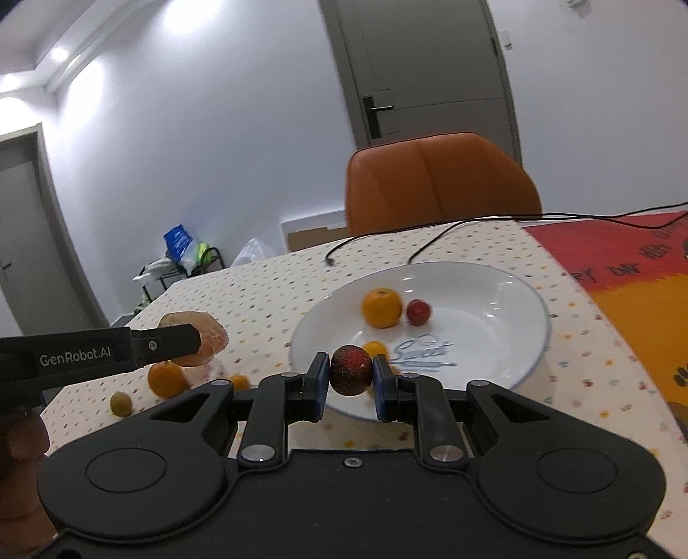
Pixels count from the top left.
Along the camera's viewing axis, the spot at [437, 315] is 0.3 m out.
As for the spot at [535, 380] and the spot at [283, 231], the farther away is the spot at [283, 231].
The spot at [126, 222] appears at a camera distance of 1.9 m.
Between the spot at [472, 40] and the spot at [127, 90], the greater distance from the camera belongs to the spot at [127, 90].
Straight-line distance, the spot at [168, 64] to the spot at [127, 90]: 0.4 m.
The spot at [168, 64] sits 1.4 m from the camera.
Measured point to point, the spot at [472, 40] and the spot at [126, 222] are 2.6 m apart.
